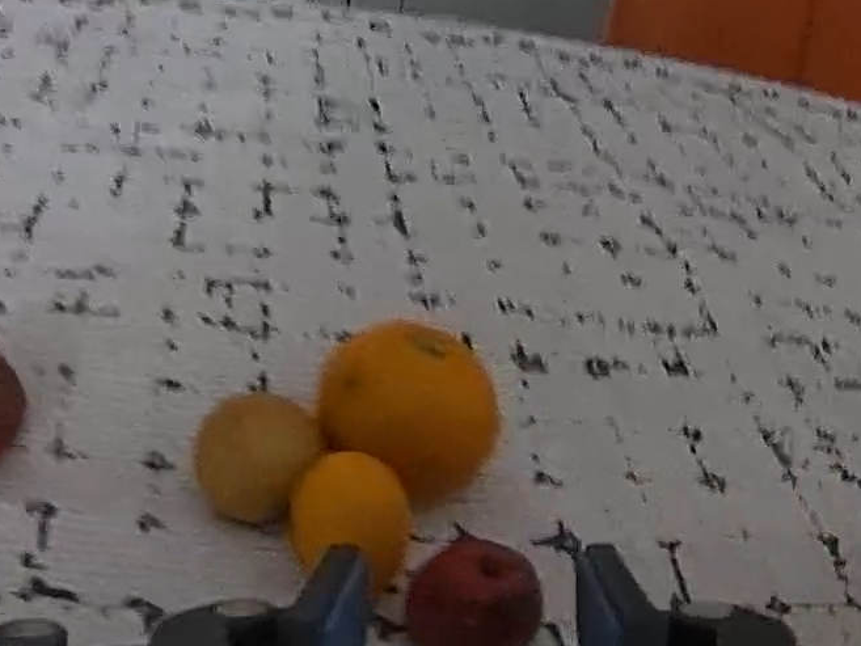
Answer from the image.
**Question:** Does the dull yellow fruit at (256, 455) measure narrower than 1 cm?
[A] No [B] Yes
**Answer:** [A]

**Question:** To put the dark red apple where the dull yellow fruit at (256, 455) is, should it go right or left in the photo?
[A] left [B] right
**Answer:** [A]

**Question:** With the dark red apple as the fixed target, is the dull yellow fruit at (256, 455) moved down or up in the image?
[A] up [B] down
**Answer:** [B]

